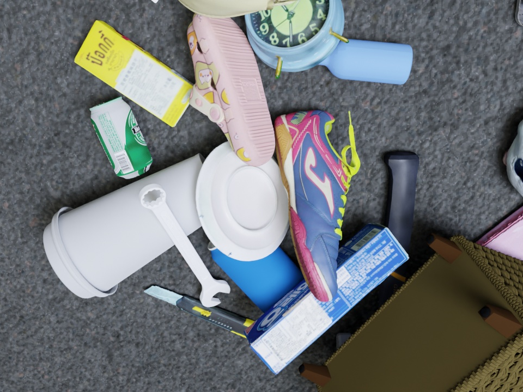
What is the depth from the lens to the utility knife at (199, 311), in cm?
75.6
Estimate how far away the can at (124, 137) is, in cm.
65.4
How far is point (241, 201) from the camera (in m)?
0.629
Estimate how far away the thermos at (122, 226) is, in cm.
66.0
